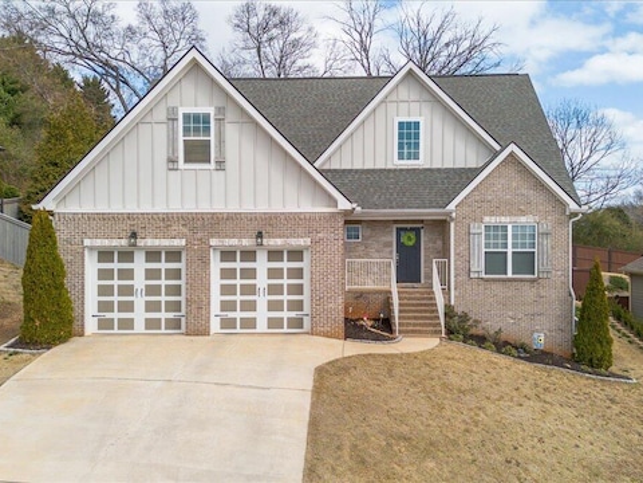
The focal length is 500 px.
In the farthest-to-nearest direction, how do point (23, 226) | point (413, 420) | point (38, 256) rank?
point (23, 226), point (38, 256), point (413, 420)

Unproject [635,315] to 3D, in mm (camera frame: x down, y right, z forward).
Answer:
(3280, 13870, 21701)

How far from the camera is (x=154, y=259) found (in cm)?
1263

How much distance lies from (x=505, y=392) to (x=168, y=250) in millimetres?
8465

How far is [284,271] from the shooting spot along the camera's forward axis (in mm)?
12680

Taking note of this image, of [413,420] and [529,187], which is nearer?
[413,420]

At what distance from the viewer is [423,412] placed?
337 inches

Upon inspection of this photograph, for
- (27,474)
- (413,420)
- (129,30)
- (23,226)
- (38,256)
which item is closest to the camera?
(27,474)

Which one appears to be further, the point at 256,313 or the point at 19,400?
the point at 256,313

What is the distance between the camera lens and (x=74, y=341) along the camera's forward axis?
11.9 metres

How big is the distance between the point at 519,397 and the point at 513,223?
578 centimetres

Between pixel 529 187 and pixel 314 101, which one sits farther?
pixel 314 101

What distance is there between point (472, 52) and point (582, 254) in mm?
14681

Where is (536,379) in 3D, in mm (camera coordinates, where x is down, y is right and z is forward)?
(3064, 4802, 11023)

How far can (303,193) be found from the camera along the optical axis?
40.2ft

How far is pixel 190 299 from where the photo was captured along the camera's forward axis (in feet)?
40.7

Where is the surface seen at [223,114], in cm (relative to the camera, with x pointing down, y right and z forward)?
(-308, -239, 1216)

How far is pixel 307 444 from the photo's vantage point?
23.8 ft

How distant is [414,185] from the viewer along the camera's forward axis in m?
15.1

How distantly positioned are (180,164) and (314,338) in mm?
5350

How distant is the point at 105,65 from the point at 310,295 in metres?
29.9

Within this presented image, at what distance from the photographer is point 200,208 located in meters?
12.3

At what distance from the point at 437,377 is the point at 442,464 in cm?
309
